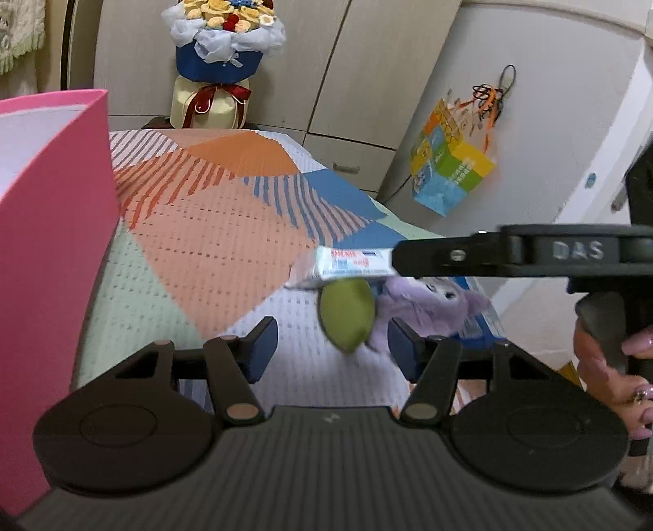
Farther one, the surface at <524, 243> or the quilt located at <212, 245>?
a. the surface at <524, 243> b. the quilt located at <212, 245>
b
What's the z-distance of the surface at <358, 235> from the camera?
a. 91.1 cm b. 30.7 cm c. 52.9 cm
b
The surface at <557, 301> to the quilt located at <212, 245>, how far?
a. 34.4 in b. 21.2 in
a
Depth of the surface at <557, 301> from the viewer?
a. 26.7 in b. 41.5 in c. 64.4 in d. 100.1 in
a
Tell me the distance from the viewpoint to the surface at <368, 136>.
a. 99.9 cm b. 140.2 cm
a
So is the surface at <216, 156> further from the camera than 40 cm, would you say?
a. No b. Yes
a
